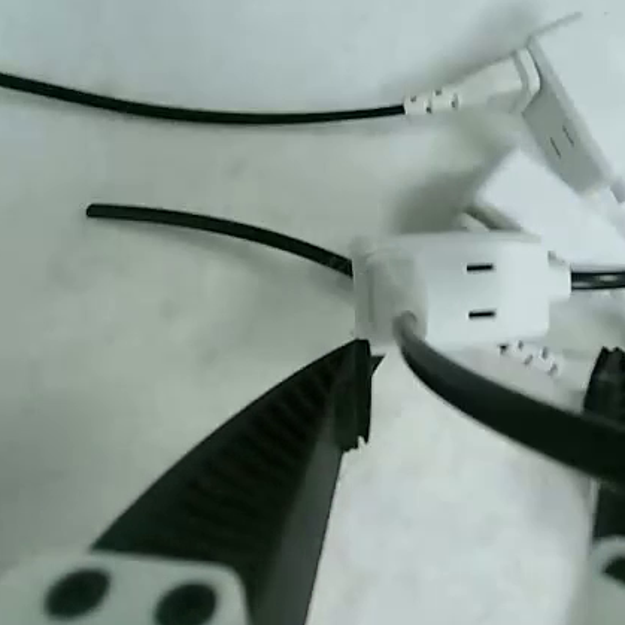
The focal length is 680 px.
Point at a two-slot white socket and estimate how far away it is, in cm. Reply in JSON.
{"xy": [469, 290], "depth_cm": 17.5}
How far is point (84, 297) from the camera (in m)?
0.20
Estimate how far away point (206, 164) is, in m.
0.21
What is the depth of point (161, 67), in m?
0.21
